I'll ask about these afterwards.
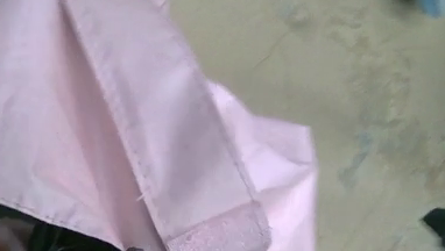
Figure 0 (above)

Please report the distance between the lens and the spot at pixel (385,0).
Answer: around 50.2 centimetres
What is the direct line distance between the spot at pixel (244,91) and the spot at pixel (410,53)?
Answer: around 21.6 centimetres
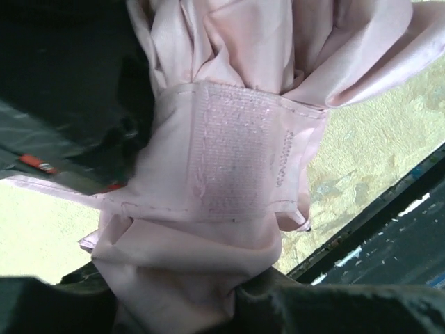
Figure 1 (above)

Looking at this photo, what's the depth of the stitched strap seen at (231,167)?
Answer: around 7.4 centimetres
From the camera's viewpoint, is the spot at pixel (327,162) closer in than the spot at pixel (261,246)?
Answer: no
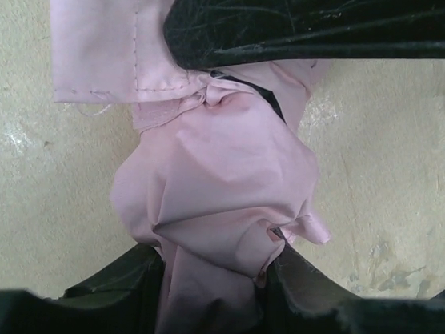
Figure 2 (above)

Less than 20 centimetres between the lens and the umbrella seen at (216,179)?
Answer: yes
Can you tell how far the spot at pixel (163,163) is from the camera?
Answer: around 8.9 centimetres
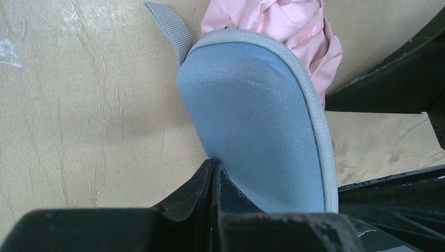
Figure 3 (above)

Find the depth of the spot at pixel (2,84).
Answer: around 15.1 centimetres
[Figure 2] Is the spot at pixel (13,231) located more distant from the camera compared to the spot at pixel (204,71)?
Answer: yes
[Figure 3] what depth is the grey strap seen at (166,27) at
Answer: around 13.7 centimetres
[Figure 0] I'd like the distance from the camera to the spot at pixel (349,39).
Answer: around 47.5 centimetres
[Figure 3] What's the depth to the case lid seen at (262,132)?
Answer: around 11.8 centimetres
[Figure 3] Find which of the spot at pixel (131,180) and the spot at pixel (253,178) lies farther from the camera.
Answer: the spot at pixel (131,180)
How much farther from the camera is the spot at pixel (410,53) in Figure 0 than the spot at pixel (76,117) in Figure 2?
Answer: 39.7 centimetres
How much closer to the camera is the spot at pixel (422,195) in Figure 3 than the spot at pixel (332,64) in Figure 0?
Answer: 35.8 centimetres
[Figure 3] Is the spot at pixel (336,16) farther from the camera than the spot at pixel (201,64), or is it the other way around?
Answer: the spot at pixel (336,16)
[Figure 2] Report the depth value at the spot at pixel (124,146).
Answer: around 14.3 centimetres
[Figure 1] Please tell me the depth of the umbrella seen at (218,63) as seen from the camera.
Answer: around 7.0 centimetres
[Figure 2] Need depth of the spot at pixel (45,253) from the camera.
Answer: around 14.8 centimetres
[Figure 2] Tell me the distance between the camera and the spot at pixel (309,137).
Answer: around 15.8 centimetres
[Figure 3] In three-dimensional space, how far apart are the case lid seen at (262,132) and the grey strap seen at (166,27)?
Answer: around 8.6 centimetres
